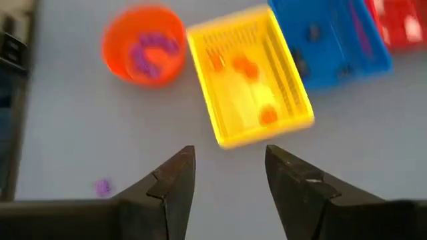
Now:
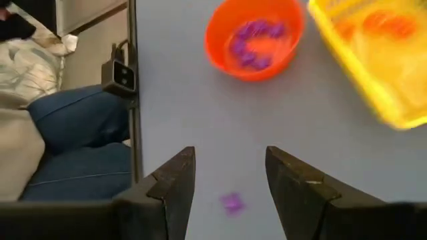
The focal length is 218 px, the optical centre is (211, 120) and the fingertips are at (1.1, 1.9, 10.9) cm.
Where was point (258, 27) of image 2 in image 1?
[157, 38]
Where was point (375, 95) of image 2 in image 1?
[212, 119]
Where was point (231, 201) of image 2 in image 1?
[103, 186]
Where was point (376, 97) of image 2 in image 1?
[213, 121]
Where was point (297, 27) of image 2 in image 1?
[181, 49]
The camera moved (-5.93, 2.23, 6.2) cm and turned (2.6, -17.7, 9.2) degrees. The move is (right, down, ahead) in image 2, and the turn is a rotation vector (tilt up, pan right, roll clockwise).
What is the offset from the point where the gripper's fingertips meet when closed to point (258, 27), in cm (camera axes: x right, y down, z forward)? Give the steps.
In image 1: (157, 38)
Lens distortion: small
Corrected for the turn = (157, 38) rotated by (-2.6, 17.7, -9.2) degrees = (214, 56)
Disparity in x = 214 - 258 = -44 px
Pixels from centre = 214 - 211 = 3 px
Depth = (focal length * move right - pixels from centre * move ahead) / disparity = (218 * (-5.93) - 3 * 6.2) / (-44) = (-1292.74 - 18.6) / (-44) = -1311.34 / (-44) = 29.8 cm
Right of the camera ~ 6.4 cm
Down from the camera ~ -12.9 cm
Offset = (right, down, depth) - fingertips = (6.4, -12.9, 29.8) - (1.1, 1.9, 10.9) = (5.3, -14.8, 18.9) cm
Would closing now pinch that exact spot? no
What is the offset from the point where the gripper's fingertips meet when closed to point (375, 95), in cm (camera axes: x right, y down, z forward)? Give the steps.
In image 1: (212, 119)
Lens distortion: small
Corrected for the turn = (212, 119) rotated by (-2.6, 17.7, -9.2) degrees = (282, 123)
Disparity in x = 282 - 375 = -93 px
Pixels from centre = 282 - 211 = 71 px
Depth = (focal length * move right - pixels from centre * move ahead) / disparity = (218 * (-5.93) - 71 * 6.2) / (-93) = (-1292.74 - 440.2) / (-93) = -1732.94 / (-93) = 18.6 cm
Right of the camera ~ 14.2 cm
Down from the camera ~ -2.2 cm
Offset = (right, down, depth) - fingertips = (14.2, -2.2, 18.6) - (1.1, 1.9, 10.9) = (13.1, -4.1, 7.7) cm
Would closing now pinch that exact spot? no
